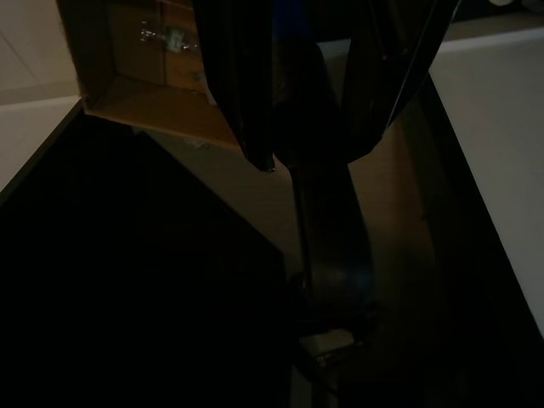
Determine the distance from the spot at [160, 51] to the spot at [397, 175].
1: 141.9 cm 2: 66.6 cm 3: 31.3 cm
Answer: 2: 66.6 cm
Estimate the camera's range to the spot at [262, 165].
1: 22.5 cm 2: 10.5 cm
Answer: 2: 10.5 cm
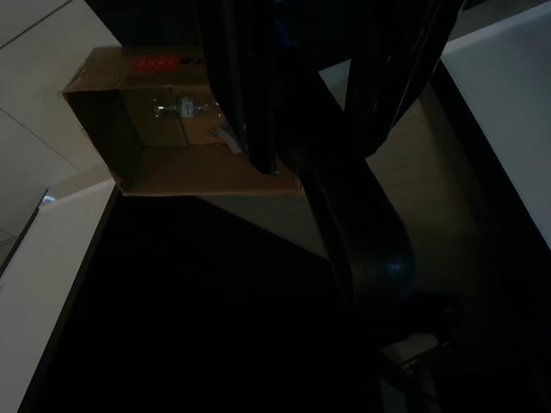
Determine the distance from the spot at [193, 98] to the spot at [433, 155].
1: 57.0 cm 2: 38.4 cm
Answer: 1: 57.0 cm
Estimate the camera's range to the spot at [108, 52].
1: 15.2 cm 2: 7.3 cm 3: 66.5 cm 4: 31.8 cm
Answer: 3: 66.5 cm
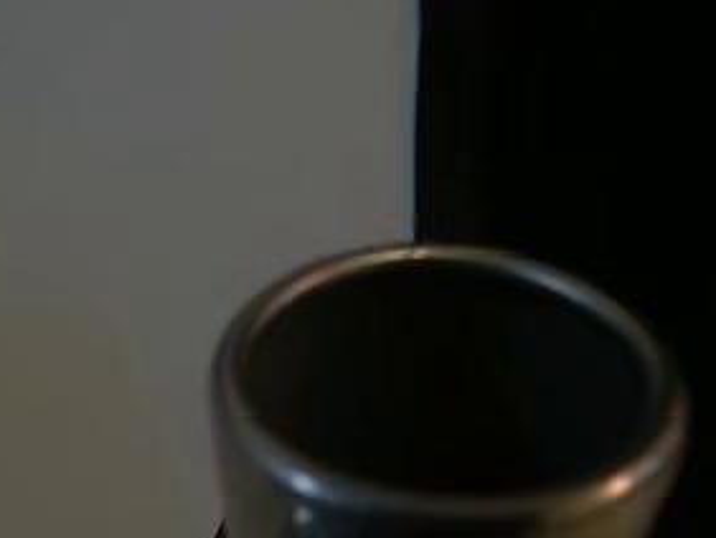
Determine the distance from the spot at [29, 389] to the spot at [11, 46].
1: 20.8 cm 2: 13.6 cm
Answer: 2: 13.6 cm
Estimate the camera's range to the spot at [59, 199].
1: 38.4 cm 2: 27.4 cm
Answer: 1: 38.4 cm
